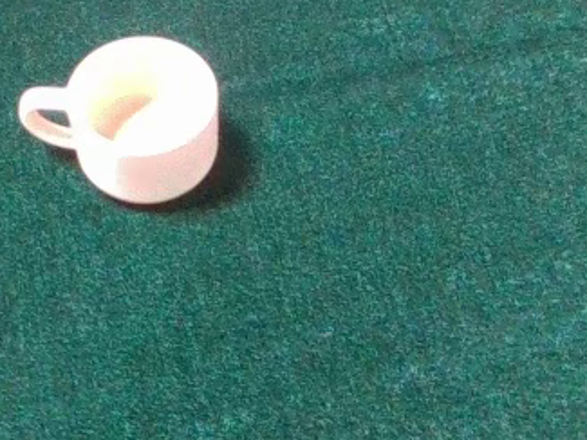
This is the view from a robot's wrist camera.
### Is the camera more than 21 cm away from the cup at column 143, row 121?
yes

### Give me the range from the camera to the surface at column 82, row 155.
about 41.7 cm

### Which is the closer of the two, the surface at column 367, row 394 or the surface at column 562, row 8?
the surface at column 367, row 394

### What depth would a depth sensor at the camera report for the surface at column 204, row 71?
about 41.1 cm

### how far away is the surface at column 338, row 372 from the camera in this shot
about 38.9 cm

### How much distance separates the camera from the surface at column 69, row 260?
about 40.9 cm

